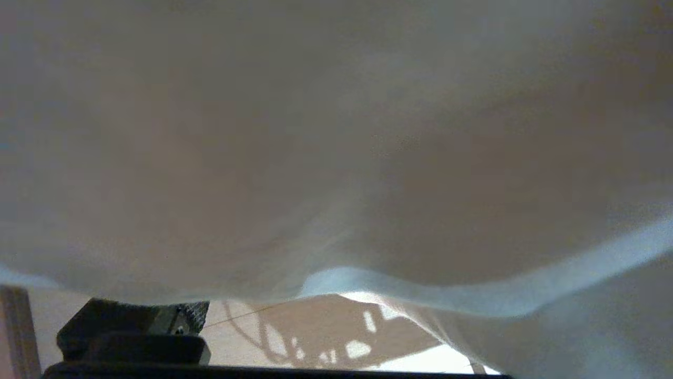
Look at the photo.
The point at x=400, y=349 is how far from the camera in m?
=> approx. 0.621 m
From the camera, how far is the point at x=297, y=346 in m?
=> approx. 0.647 m
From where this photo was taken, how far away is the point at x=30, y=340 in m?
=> approx. 0.708 m
